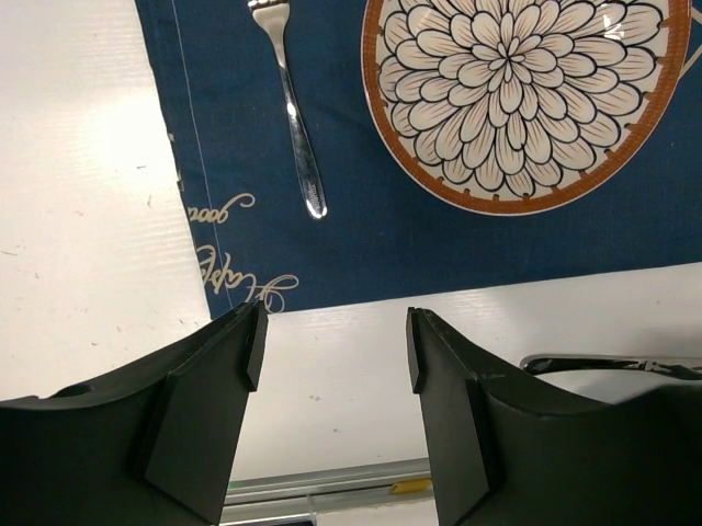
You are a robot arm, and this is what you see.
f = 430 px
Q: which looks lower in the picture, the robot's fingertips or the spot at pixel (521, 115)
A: The robot's fingertips are lower in the picture.
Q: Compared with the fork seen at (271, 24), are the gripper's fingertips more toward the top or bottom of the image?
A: The gripper's fingertips are nearer the bottom of the image than the fork seen at (271, 24).
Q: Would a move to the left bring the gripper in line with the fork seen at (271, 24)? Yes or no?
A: Yes.
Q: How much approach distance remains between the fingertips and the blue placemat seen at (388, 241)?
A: About 14.6 centimeters, forward only.
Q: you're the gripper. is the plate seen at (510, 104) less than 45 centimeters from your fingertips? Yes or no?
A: Yes.
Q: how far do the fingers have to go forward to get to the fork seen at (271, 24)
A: Approx. 22.2 centimeters.
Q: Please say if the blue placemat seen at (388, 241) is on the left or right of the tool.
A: For the blue placemat seen at (388, 241), it's right.
